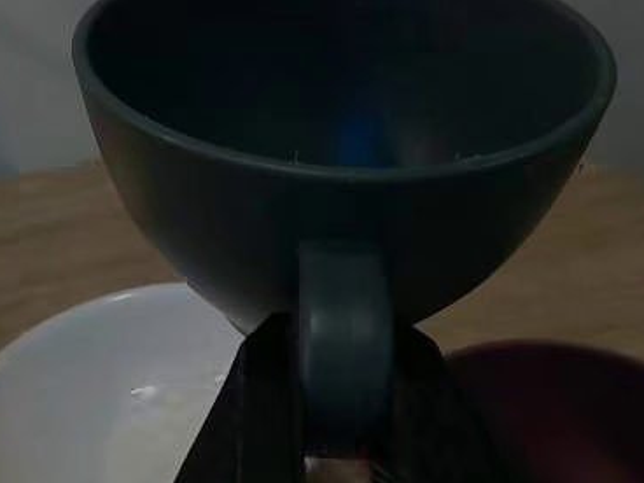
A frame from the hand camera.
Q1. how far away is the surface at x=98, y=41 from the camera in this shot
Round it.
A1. 5 inches

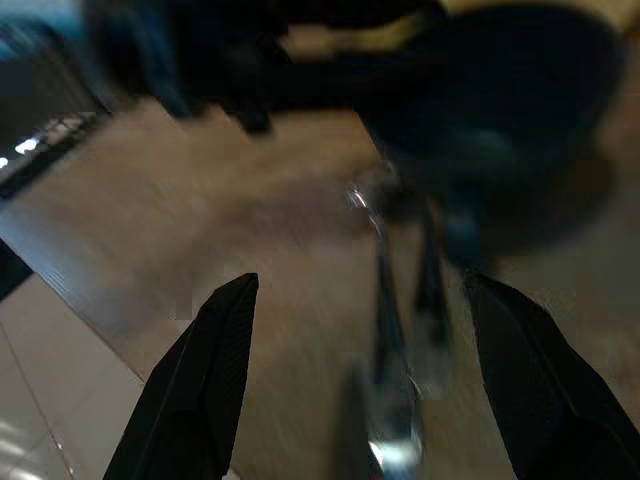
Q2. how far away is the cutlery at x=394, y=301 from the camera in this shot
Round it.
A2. 7 inches

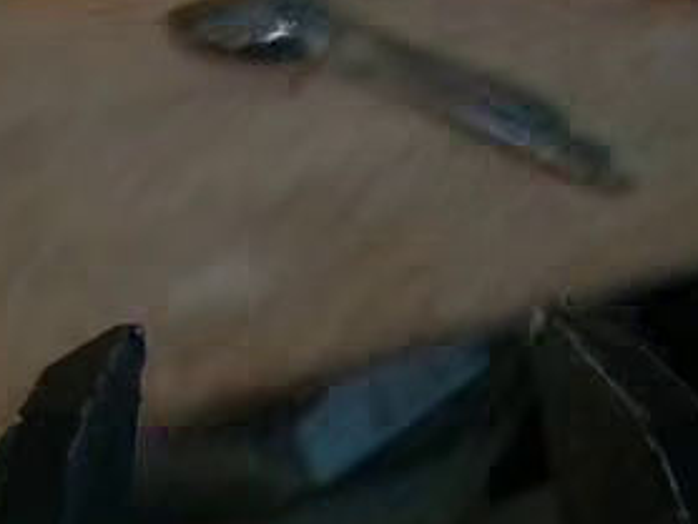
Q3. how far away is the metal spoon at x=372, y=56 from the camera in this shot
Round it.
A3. 14 inches

